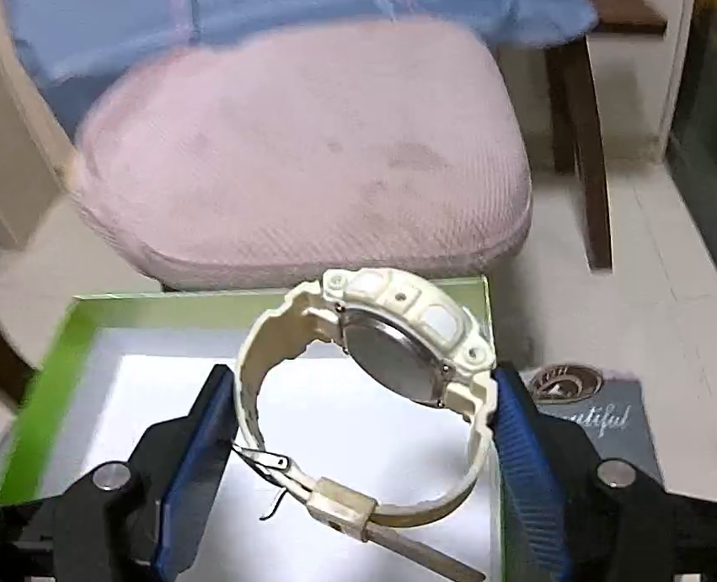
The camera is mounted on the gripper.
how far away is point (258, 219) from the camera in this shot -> Roughly 33.5 centimetres
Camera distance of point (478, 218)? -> Roughly 32.0 centimetres
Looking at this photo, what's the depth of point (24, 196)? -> Roughly 115.4 centimetres
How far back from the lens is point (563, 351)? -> Roughly 80.1 centimetres
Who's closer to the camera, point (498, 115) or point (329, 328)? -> Point (329, 328)
